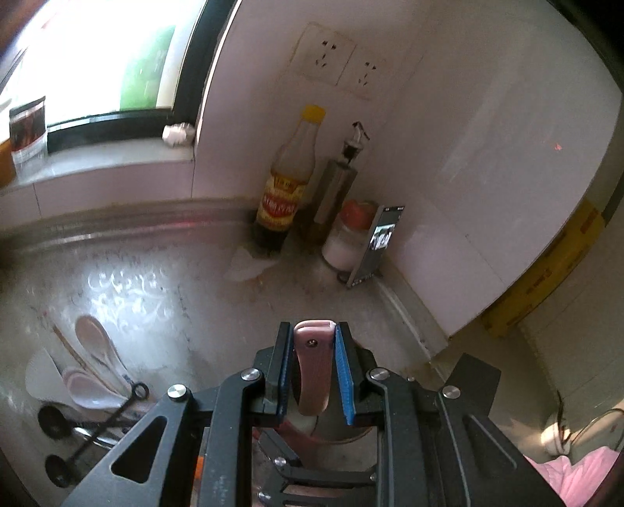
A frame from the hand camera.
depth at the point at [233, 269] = 36.5 centimetres
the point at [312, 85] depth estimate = 29.2 centimetres
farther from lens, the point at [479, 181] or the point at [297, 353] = the point at [479, 181]
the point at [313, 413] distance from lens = 12.4 centimetres
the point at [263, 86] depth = 26.6 centimetres
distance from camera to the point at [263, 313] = 33.4 centimetres
